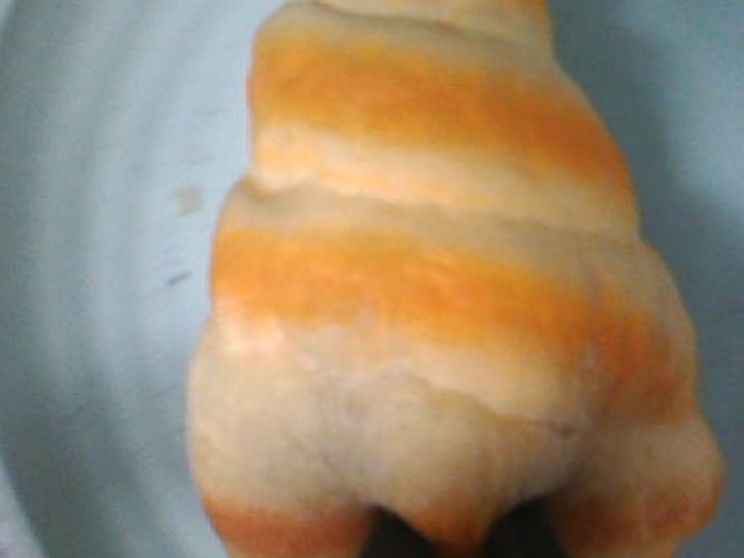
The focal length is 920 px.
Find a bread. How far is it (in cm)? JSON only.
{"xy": [447, 339], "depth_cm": 10.6}
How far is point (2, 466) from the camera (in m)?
0.15
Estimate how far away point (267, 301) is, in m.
0.11
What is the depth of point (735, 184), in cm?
17.6
